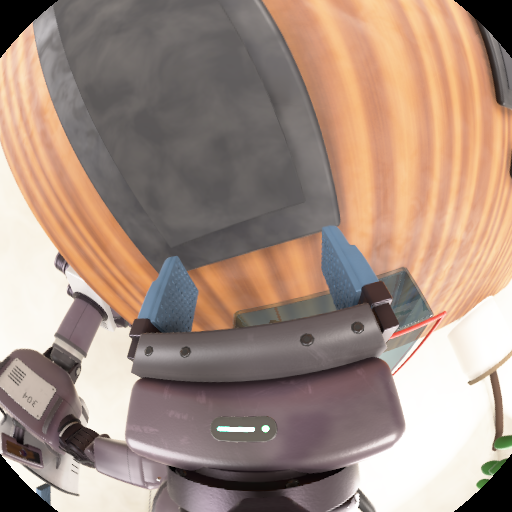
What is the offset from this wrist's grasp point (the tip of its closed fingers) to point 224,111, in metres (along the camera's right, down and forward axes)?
(-0.020, -0.105, -0.022)

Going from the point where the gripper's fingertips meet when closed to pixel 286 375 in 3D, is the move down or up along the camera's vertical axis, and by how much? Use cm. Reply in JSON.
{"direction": "down", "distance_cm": 3.2}

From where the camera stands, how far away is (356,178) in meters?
0.16

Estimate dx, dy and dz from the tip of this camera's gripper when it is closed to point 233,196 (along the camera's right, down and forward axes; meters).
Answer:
(-0.016, -0.053, 0.021)

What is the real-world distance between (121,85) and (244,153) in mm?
123

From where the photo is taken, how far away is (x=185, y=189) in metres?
0.15

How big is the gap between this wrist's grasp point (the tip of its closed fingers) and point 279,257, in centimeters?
10.0

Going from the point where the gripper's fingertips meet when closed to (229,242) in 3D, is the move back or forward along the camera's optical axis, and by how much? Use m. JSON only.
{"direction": "forward", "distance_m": 0.056}

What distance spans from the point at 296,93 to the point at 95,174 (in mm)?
194

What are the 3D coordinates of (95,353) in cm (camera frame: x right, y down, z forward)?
(-157.6, 95.7, 128.3)

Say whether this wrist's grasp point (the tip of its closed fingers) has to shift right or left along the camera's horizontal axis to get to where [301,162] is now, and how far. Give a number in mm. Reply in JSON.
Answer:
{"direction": "right", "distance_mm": 37}

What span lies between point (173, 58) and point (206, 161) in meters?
0.09

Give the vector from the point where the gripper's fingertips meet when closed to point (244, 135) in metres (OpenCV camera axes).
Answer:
(-0.006, -0.091, -0.010)

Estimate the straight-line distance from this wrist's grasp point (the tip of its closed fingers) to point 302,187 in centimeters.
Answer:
7.5

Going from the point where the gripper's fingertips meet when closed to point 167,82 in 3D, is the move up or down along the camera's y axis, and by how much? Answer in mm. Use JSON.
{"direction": "up", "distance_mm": 130}

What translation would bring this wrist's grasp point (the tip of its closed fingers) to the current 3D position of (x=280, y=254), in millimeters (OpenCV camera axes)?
(30, -6, 92)

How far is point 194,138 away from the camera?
0.12 metres

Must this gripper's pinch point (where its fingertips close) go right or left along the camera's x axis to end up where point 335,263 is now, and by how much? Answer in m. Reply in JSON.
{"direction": "right", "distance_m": 0.045}

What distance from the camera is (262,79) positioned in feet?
0.31

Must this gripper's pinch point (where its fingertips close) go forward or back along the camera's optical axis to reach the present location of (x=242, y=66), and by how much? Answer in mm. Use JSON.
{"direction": "back", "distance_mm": 45}
